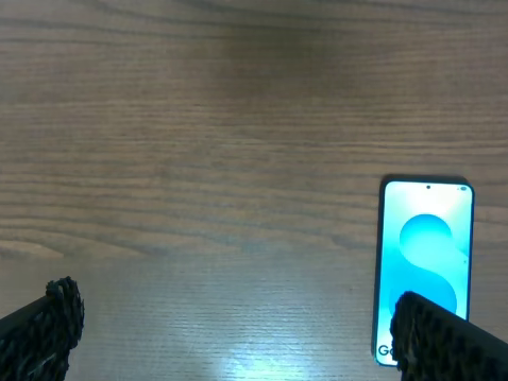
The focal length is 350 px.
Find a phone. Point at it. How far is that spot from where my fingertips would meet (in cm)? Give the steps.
Where the fingertips would meet: pixel (232, 313), depth ≈ 9.5 cm
Phone: pixel (423, 263), depth ≈ 28.9 cm
Ahead = object depth - fingertip depth = 28.9 - 9.5 = 19.4 cm
Right of the fingertips ≈ 15.9 cm
Down from the fingertips ≈ 2.7 cm
Distance = sqrt(ahead^2 + right^2 + down^2) = sqrt(19.4^2 + 15.9^2 + 2.7^2) = 25.2 cm
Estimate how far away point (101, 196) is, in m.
0.315
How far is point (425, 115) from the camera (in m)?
0.300
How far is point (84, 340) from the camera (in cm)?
31.3
